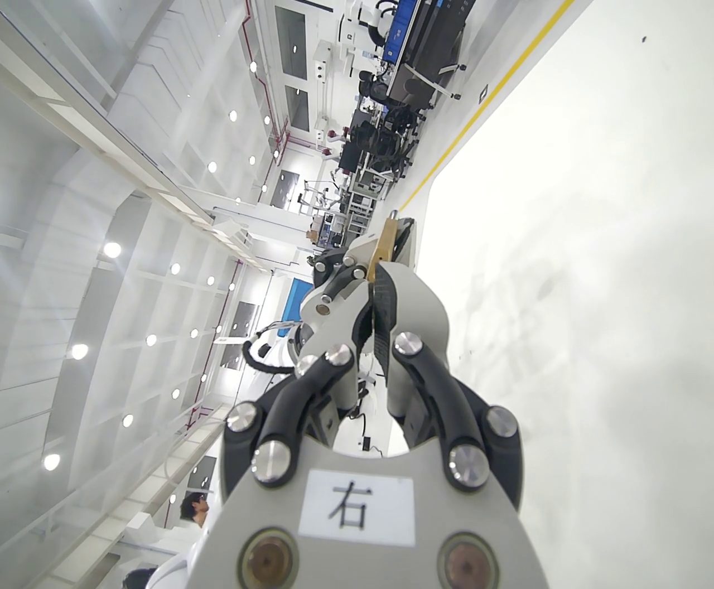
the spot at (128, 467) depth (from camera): 339.6 centimeters
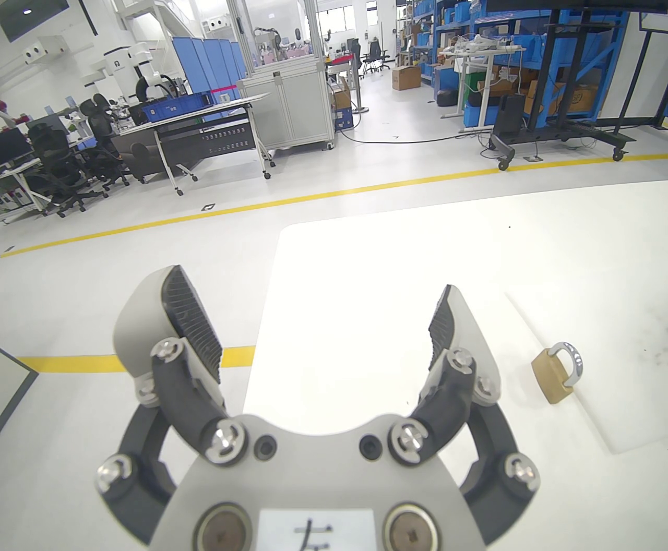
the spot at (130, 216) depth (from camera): 252.0 centimeters
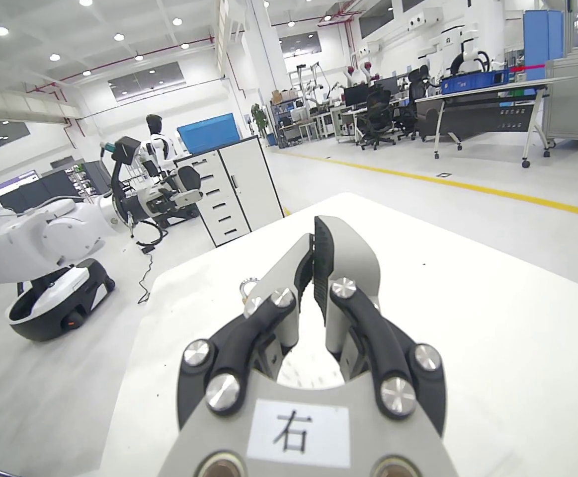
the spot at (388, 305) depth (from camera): 29.7 centimeters
